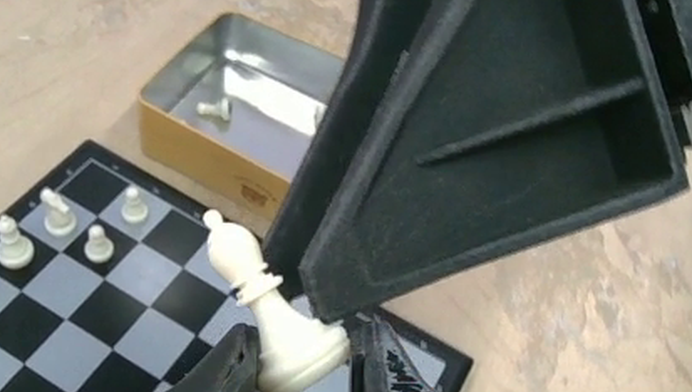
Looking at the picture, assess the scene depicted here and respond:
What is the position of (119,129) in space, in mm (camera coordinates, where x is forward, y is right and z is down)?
(501, -156, -45)

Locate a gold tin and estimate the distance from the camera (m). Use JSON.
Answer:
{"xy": [245, 87], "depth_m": 0.541}

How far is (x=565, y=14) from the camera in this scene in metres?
0.16

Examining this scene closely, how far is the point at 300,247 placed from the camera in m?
0.17

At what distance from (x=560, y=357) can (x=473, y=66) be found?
0.34 m

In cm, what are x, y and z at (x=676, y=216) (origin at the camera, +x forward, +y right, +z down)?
(54.1, 25.0, 1.6)

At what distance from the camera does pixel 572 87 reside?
0.16 m

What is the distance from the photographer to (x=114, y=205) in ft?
1.46

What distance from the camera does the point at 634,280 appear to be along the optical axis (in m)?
0.50

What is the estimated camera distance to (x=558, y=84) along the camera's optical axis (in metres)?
0.16

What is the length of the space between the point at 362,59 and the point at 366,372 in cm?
9.3

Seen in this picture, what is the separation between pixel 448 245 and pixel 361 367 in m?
0.04

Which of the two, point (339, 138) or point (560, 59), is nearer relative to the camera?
point (560, 59)

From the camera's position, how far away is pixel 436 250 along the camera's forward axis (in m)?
0.15

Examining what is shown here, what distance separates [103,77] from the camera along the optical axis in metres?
0.53

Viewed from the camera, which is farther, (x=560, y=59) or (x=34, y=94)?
(x=34, y=94)

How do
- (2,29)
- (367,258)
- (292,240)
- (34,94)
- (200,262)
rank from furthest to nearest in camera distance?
1. (2,29)
2. (34,94)
3. (200,262)
4. (292,240)
5. (367,258)

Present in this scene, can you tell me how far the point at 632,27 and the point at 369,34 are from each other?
6.6 cm
